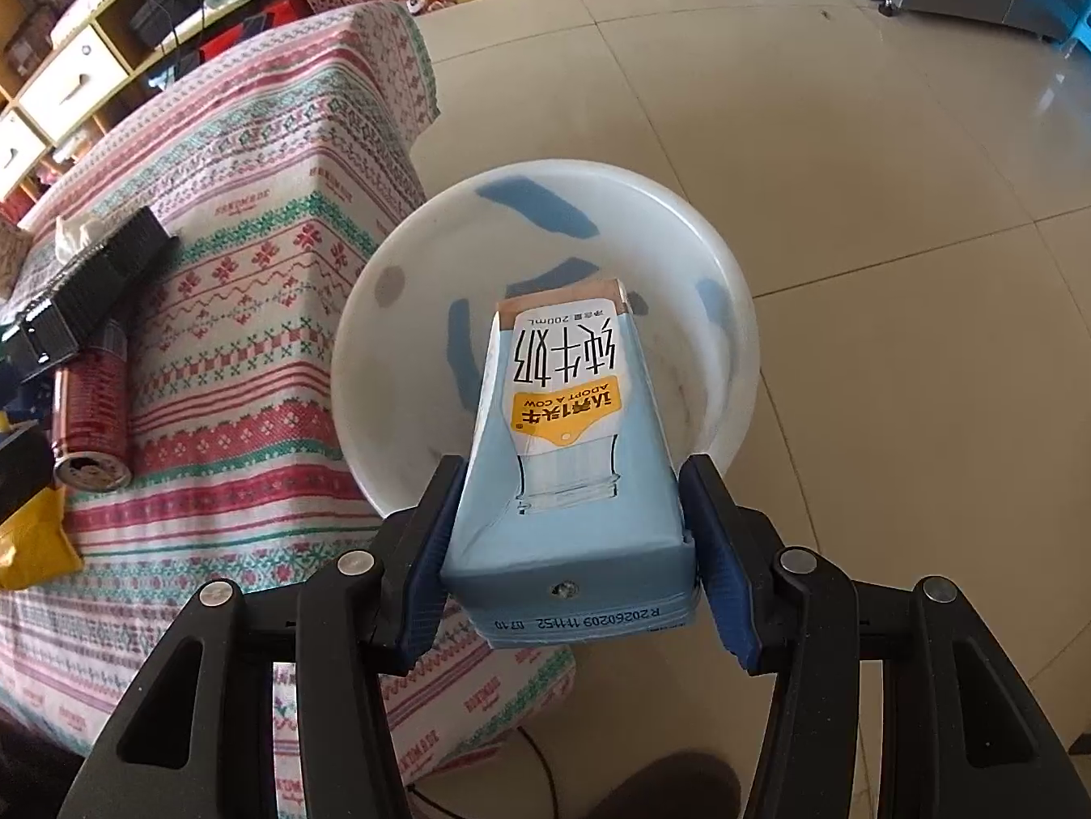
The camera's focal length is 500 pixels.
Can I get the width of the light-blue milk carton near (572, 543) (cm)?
4.3 centimeters
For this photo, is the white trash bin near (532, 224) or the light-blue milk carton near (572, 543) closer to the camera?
the light-blue milk carton
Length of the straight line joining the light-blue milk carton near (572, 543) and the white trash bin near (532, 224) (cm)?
20.3 centimeters
